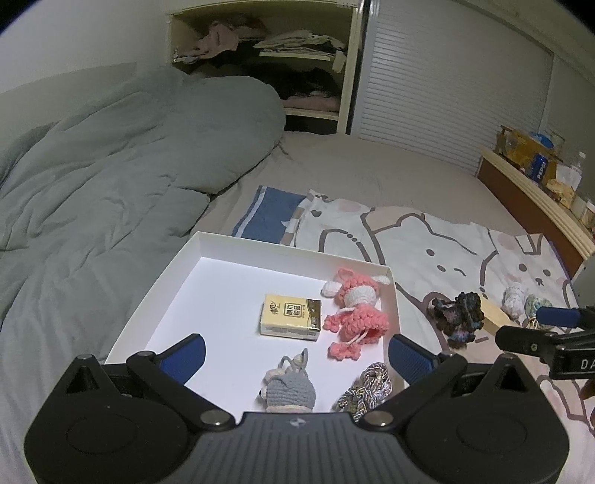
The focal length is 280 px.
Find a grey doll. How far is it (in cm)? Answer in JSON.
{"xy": [290, 387], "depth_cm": 24.5}
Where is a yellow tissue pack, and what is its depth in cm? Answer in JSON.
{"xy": [290, 315], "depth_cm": 33.7}
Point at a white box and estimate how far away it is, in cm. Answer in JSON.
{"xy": [178, 272], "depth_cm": 37.7}
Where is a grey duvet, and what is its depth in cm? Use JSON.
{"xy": [111, 175], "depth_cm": 38.5}
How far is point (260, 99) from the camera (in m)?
0.84
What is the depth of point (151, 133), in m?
0.58
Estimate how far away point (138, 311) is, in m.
0.29
